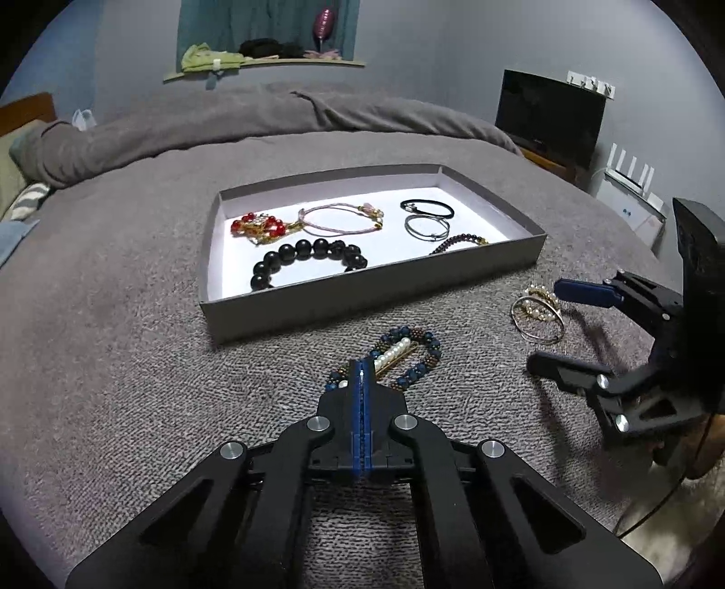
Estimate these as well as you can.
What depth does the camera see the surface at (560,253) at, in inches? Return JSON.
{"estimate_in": 10.5}
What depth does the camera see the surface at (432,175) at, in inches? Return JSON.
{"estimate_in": 13.7}
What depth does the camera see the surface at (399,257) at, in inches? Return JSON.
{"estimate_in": 9.2}
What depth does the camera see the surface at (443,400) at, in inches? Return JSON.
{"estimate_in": 5.3}
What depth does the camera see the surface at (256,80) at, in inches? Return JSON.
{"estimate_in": 60.4}
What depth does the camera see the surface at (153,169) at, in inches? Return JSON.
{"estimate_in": 17.1}
